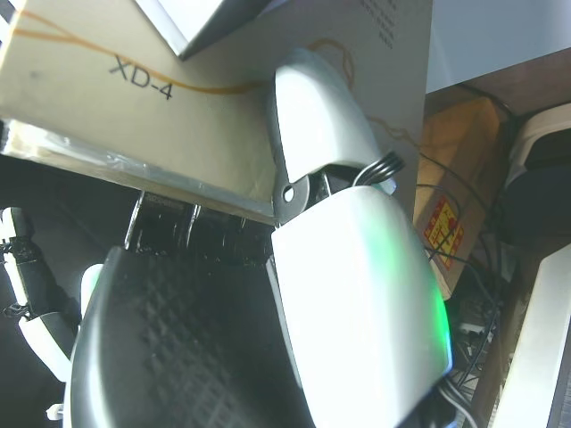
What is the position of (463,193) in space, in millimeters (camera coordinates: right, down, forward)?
(332, -82, 579)

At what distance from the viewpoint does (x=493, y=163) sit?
0.641 m

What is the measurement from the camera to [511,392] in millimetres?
504

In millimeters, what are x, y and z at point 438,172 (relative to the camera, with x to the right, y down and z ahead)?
(272, -119, 557)

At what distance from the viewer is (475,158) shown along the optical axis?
60.8cm

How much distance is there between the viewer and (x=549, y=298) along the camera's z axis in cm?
55.9

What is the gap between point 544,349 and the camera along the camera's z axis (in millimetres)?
502

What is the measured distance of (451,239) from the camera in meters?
0.553

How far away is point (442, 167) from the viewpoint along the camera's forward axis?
22.24 inches

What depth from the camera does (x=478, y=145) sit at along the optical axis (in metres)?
0.619

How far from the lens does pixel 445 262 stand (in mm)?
541
